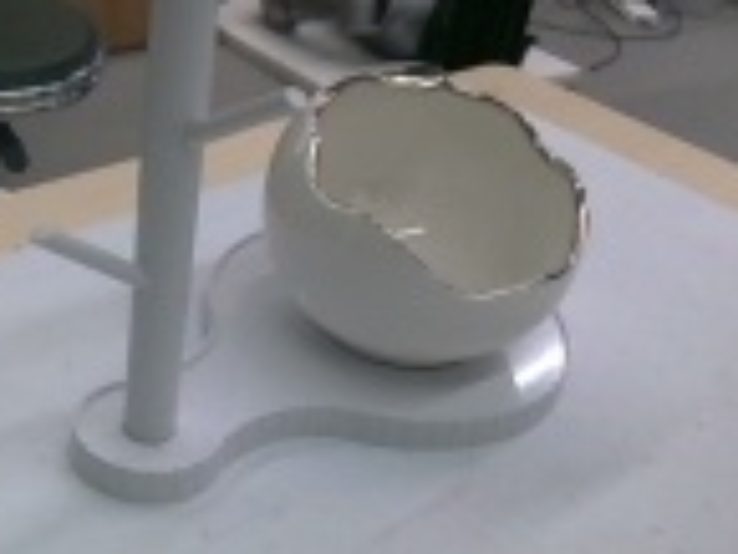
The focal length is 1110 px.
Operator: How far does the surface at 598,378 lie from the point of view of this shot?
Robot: Approximately 52.3 centimetres
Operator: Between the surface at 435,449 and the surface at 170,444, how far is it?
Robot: Approximately 11.2 centimetres
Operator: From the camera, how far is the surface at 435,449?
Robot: Approximately 45.4 centimetres
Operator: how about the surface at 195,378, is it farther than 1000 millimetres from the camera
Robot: No
